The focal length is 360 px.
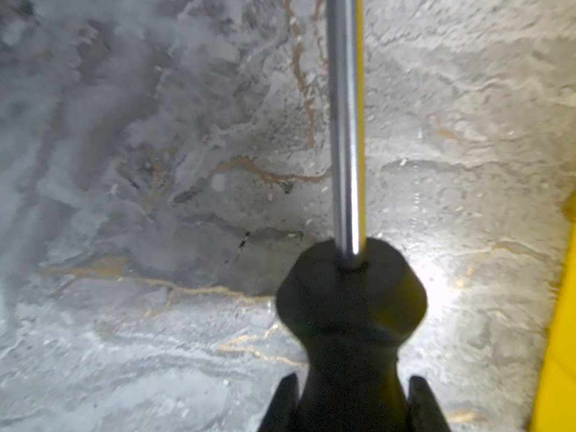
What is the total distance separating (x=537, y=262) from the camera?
4.50 inches

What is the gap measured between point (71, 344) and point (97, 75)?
0.083m

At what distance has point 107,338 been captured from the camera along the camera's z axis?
137 mm

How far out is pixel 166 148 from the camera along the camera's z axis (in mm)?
118

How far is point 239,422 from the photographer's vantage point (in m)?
0.142

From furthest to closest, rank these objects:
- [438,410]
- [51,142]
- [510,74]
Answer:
[51,142], [510,74], [438,410]

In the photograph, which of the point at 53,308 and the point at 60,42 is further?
the point at 53,308

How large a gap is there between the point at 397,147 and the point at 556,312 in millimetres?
85

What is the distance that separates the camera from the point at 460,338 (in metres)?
0.125

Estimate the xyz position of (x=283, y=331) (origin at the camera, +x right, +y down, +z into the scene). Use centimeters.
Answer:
(0.0, 3.8, 13.0)

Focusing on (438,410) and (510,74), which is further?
(510,74)

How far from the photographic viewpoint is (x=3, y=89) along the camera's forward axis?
11.8 centimetres

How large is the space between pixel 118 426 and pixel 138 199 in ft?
0.262

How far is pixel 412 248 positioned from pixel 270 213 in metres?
0.049

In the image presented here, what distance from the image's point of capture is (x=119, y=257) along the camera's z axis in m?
0.128

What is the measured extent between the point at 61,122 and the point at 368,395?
0.110 meters

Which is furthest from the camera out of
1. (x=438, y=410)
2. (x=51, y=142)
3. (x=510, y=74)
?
(x=51, y=142)

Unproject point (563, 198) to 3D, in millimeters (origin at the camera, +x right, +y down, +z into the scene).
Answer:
(95, -6, 107)

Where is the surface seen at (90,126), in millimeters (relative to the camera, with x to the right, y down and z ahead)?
(-56, -25, 118)

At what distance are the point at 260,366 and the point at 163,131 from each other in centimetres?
8.1

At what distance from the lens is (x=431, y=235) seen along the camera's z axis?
0.380 ft

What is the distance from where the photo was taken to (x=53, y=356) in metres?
0.140

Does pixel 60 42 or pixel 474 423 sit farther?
pixel 474 423
